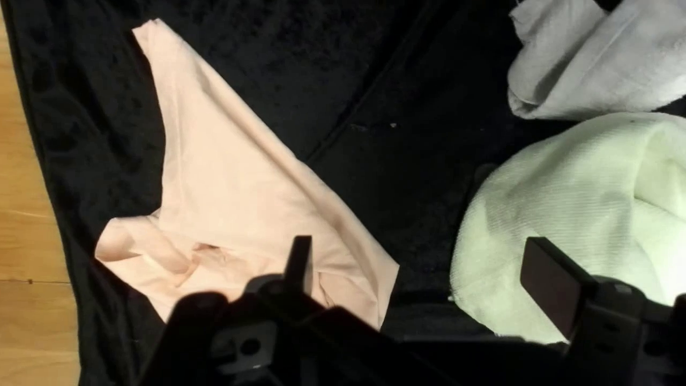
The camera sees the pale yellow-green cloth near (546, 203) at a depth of 27.2 centimetres.
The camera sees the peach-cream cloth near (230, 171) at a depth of 32.0 centimetres.
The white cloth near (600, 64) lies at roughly 27.8 centimetres from the camera.
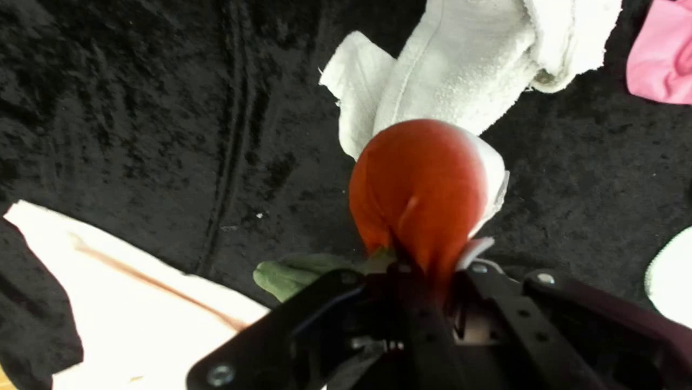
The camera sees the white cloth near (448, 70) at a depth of 26.4 centimetres.
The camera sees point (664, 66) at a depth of 28.6 centimetres.
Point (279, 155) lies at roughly 33.2 centimetres from the camera.
